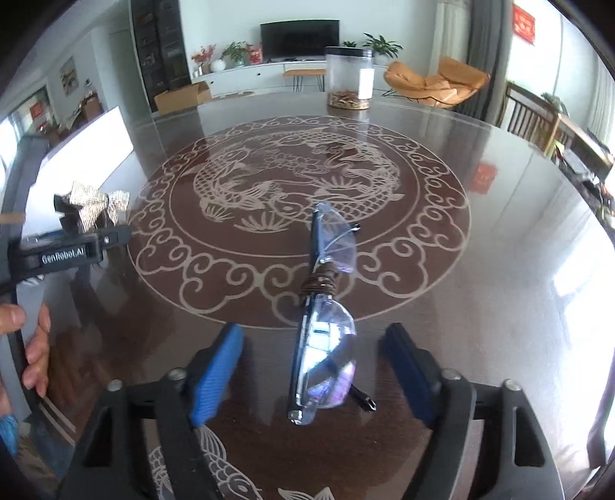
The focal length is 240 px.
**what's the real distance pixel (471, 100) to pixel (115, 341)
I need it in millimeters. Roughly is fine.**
2826mm.

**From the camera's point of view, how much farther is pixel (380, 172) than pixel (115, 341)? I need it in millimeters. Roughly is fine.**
91mm.

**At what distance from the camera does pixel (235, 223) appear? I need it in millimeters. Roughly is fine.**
159mm.

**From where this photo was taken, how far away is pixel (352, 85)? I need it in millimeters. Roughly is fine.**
300mm.

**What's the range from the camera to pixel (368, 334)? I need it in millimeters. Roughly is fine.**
110mm.

